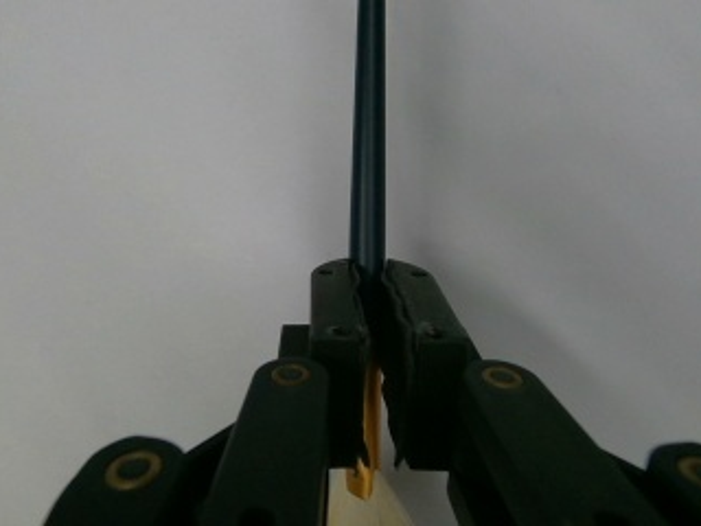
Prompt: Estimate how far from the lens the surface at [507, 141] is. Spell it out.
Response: Thirteen centimetres

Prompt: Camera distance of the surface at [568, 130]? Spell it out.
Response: Thirteen centimetres

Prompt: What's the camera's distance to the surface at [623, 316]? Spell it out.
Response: Twelve centimetres

